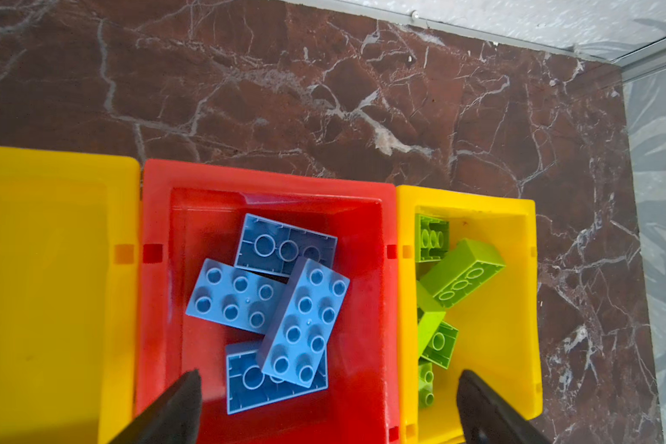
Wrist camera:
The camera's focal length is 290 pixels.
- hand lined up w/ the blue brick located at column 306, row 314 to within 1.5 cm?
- No.
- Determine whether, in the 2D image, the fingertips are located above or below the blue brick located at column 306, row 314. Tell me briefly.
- The fingertips appear below the blue brick located at column 306, row 314 in the 2D image.
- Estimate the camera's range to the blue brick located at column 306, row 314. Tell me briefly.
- Roughly 16.8 cm.
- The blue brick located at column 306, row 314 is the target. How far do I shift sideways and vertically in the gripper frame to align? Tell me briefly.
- It's 1.2 cm to the left and 3.2 cm down.
